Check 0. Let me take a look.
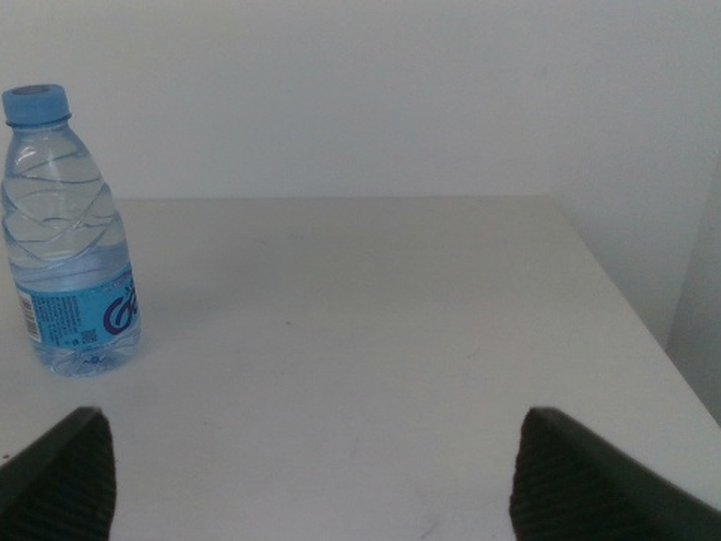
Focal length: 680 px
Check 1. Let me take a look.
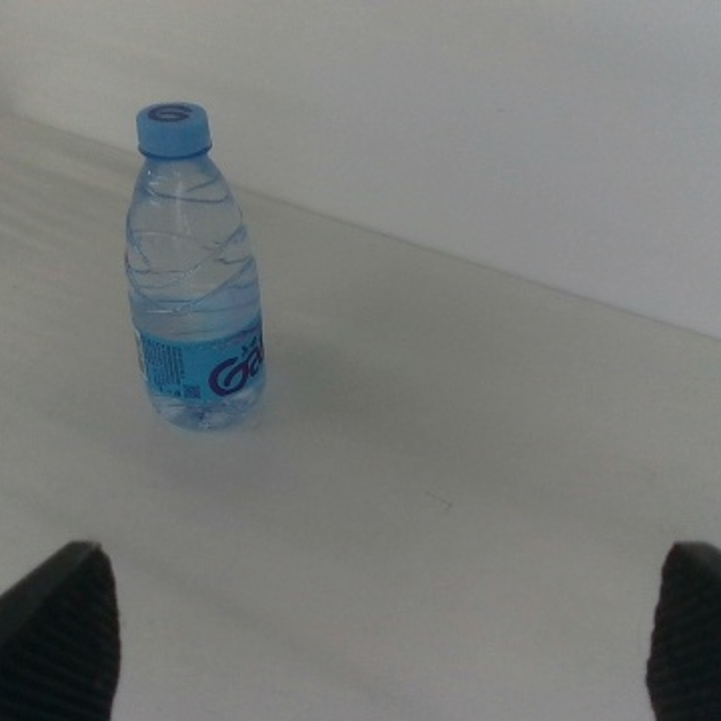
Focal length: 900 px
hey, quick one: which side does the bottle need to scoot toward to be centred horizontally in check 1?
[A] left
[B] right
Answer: [B]
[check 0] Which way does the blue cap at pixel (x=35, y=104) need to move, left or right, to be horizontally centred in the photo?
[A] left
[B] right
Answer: [B]
